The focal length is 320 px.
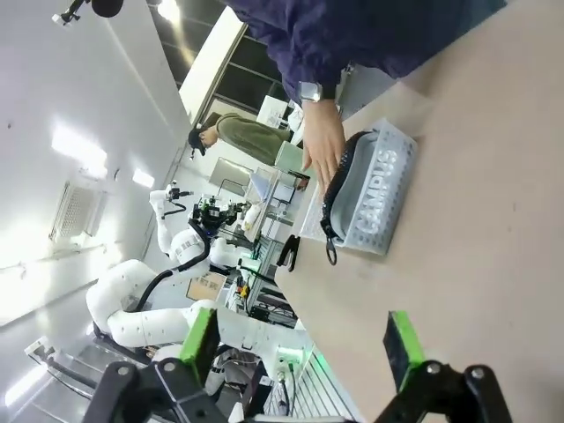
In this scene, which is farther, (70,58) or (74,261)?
(74,261)

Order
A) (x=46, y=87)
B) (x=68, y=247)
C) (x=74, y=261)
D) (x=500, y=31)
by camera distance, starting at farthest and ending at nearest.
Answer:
(x=74, y=261), (x=68, y=247), (x=46, y=87), (x=500, y=31)

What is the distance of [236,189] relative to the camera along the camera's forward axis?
16.785 ft

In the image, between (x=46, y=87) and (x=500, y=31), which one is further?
(x=46, y=87)

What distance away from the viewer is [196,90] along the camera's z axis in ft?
16.849

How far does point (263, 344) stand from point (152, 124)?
11.444ft

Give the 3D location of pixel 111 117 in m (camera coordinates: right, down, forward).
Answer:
(-1.601, -0.937, 2.597)

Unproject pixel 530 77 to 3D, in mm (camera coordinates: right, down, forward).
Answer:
(272, -154, 250)

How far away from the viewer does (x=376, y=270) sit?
0.474m

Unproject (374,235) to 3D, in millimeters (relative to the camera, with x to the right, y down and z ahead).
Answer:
(135, 26, 459)

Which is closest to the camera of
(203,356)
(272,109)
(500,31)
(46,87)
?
(203,356)

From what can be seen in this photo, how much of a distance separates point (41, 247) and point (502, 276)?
2.833 metres

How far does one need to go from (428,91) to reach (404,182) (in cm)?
18.4

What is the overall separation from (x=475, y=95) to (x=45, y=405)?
376.8 cm

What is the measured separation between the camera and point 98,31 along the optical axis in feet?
5.849

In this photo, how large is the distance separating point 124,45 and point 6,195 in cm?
158.3

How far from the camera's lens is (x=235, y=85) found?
5.459 m

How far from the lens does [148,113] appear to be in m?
3.372

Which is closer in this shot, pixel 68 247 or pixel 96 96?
pixel 96 96

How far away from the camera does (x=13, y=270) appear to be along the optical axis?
1732mm

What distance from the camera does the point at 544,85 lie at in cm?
22.8

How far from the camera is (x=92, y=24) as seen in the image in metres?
1.677

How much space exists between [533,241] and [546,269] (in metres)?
0.030
